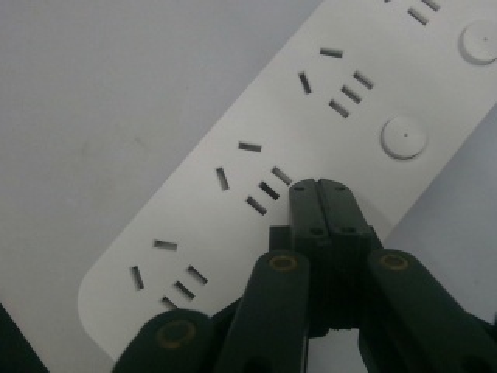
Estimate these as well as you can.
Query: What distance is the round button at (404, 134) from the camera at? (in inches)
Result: It's about 4.3in away.
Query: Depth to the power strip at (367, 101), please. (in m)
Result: 0.112m or so.
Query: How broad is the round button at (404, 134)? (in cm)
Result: 1.5cm or so.
